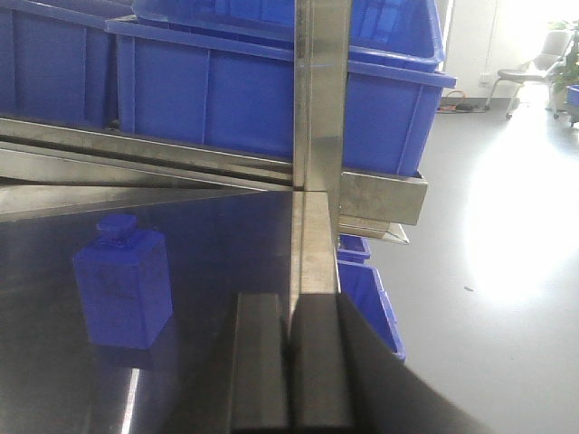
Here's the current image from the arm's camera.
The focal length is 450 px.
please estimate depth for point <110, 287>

Around 29.1 cm.

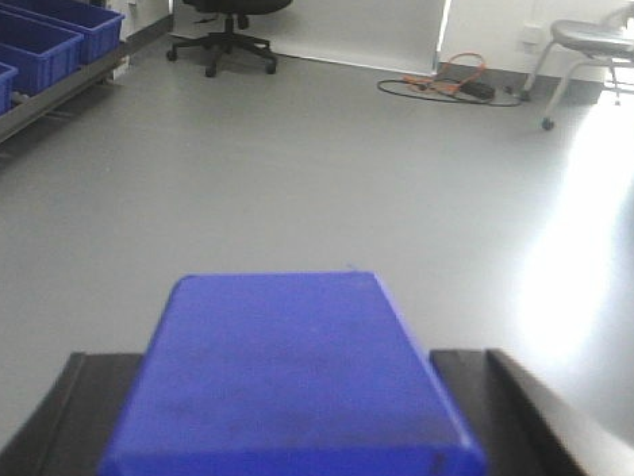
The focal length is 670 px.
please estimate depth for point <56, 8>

Around 287.8 cm.

